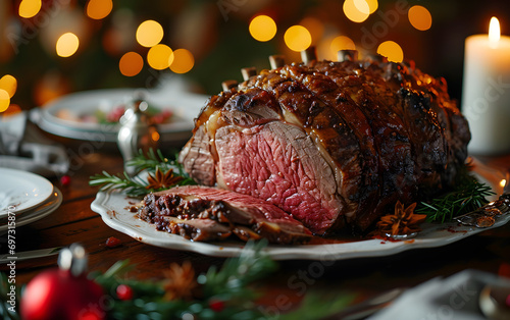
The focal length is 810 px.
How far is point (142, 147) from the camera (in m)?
0.896
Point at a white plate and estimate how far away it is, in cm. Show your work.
Pixel: (110, 99)
Endpoints: (31, 117), (204, 103)
Apparent span = sqrt((204 - 31)^2 + (117 - 103)^2) = 174 px
Actual span: about 24.4 cm
Distance = focal length * actual span / apparent span = 810 * 24.4 / 174 = 113.6 cm
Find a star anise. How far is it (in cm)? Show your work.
Pixel: (401, 220)
Endpoints: (377, 226), (425, 215)
Apparent span = sqrt((425 - 377)^2 + (226 - 215)^2) = 49 px
Actual span: about 4.2 cm
Distance = focal length * actual span / apparent span = 810 * 4.2 / 49 = 69.4 cm
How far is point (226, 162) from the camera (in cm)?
76.6
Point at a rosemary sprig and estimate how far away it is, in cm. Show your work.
Pixel: (137, 180)
Endpoints: (89, 183), (182, 167)
Apparent span = sqrt((182 - 89)^2 + (183 - 167)^2) = 94 px
Actual span: about 9.8 cm
Distance = focal length * actual span / apparent span = 810 * 9.8 / 94 = 84.4 cm
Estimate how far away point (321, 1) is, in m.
1.356
